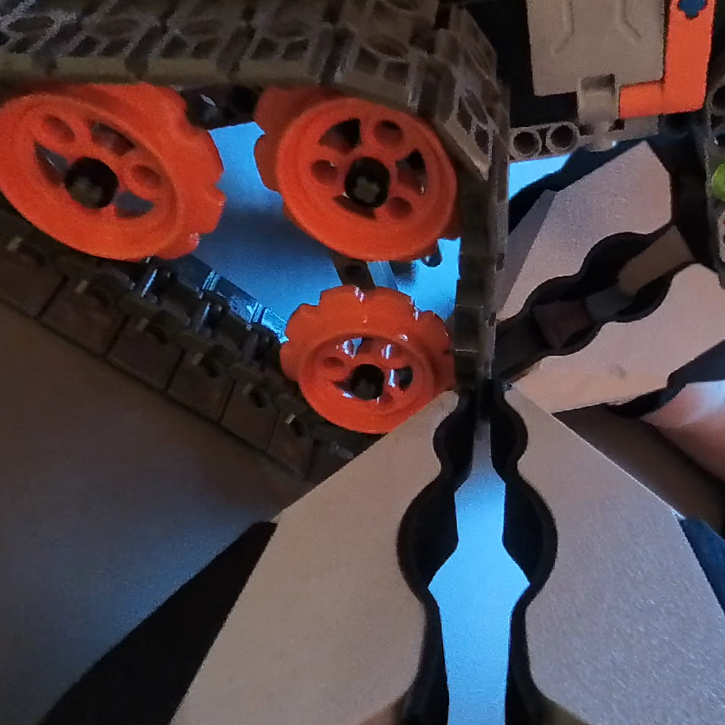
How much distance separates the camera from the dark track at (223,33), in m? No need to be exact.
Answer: About 0.11 m
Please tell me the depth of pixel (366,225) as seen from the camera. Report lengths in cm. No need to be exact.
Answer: About 12 cm
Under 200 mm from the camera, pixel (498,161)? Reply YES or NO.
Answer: YES
